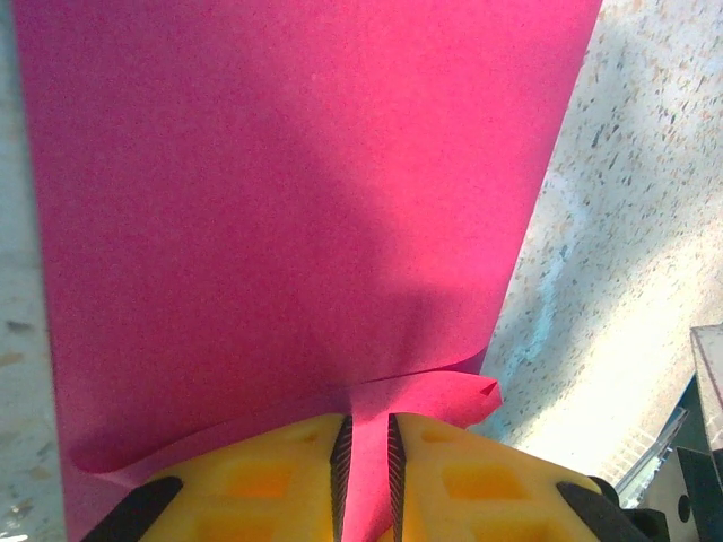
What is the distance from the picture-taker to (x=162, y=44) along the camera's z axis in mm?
45

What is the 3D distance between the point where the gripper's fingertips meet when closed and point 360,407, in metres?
0.005

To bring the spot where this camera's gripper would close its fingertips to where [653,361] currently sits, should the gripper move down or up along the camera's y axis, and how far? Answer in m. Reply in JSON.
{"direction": "down", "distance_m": 0.025}

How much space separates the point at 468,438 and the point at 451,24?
0.067 m

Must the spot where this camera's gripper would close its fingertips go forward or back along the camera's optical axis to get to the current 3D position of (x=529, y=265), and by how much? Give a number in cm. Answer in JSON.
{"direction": "forward", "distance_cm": 2.4}

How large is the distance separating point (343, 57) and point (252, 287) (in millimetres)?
34

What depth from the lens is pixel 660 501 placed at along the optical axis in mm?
122

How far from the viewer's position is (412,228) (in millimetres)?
81

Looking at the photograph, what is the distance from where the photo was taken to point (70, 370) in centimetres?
5.3

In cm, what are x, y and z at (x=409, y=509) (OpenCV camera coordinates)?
(0.7, 3.5, 6.4)

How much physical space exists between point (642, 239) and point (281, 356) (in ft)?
0.510

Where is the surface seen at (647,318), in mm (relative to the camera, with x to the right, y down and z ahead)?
(148, 25, 225)

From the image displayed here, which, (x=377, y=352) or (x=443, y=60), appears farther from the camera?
(x=377, y=352)

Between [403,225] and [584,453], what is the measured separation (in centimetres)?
25.5

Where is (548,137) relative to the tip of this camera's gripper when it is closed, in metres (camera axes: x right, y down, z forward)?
(0.040, -0.064, 0.003)

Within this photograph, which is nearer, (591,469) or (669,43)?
(669,43)

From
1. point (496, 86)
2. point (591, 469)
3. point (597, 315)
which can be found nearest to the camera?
point (496, 86)

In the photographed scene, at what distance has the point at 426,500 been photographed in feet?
0.188

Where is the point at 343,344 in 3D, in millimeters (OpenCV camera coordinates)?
(-3, 14, 82)

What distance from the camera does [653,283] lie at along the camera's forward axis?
0.671 feet

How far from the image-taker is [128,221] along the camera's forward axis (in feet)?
0.165

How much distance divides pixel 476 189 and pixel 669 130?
0.316ft

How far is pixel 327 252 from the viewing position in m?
0.070

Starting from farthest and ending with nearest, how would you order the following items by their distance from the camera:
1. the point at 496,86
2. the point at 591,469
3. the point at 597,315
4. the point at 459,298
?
the point at 591,469, the point at 597,315, the point at 459,298, the point at 496,86

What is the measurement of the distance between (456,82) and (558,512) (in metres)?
0.065

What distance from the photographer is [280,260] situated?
66 mm

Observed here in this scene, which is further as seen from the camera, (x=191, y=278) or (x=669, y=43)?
(x=669, y=43)
